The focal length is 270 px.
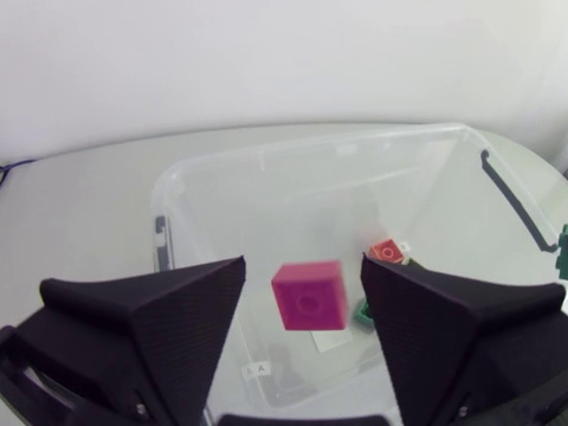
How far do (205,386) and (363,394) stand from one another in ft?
0.741

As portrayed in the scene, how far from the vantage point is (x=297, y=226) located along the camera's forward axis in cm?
22.8

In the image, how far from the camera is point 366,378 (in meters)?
0.238

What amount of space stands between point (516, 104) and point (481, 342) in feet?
2.731

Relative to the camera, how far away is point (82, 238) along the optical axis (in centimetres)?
30.8

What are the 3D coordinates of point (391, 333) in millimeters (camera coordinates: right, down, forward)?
(37, 44, 84)

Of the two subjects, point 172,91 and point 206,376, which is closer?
point 206,376

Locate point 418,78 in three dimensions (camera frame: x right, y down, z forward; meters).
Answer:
(0.259, -0.258, 0.425)

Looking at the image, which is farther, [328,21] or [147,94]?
[147,94]

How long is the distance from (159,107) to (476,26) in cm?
61.5

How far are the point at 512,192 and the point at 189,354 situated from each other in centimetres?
27.0

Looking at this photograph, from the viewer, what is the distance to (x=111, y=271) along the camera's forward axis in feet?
0.943

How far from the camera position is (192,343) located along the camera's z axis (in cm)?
7.1

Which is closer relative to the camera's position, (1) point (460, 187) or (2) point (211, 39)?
(1) point (460, 187)

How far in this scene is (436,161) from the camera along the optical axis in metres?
0.231

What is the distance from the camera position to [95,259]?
29.3 cm

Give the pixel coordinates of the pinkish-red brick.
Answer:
(311, 294)

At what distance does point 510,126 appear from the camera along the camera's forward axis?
56.8 centimetres
